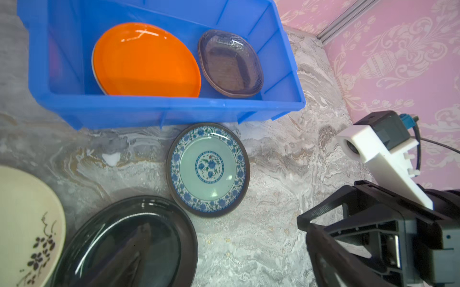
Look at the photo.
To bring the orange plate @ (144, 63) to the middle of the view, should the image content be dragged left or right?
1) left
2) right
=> 2
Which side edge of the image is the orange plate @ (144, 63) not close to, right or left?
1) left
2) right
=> 2
